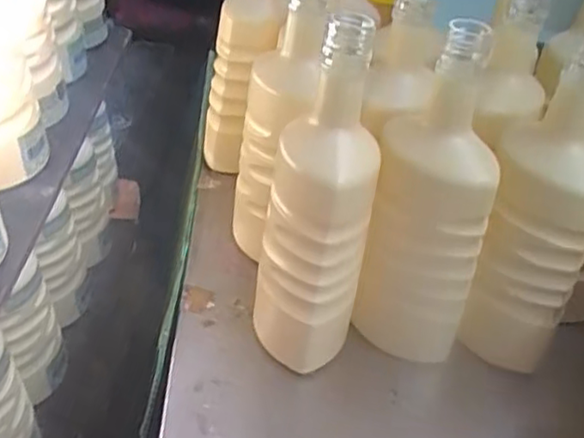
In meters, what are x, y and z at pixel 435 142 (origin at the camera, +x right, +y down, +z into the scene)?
(0.094, -0.050, 0.429)

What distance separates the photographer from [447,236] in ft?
1.472

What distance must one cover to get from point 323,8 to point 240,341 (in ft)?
0.852

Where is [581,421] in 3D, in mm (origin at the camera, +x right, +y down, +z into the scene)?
(215, 150, 486)

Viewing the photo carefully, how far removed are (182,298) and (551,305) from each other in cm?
28.8

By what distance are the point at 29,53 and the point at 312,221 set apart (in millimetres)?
355

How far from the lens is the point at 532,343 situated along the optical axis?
0.504 metres

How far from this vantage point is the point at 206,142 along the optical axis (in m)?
0.672

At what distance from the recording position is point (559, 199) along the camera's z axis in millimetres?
434

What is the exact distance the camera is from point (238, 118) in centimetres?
63.5

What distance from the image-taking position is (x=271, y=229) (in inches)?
17.99

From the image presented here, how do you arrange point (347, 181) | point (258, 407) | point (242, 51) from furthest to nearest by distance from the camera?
point (242, 51) → point (258, 407) → point (347, 181)

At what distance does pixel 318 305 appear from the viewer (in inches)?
17.88

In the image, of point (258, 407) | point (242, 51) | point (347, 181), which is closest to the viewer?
point (347, 181)

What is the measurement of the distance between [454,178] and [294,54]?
15.9 cm

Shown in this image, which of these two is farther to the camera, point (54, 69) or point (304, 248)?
point (54, 69)

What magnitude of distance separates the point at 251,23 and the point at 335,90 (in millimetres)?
222

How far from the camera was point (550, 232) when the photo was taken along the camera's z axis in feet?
1.464

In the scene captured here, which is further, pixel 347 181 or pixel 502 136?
pixel 502 136

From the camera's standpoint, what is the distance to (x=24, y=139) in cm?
60.5

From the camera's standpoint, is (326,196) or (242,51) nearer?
(326,196)

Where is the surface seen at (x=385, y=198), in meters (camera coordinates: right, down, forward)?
(0.064, -0.014, 0.455)

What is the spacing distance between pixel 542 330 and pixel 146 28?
4.168 ft
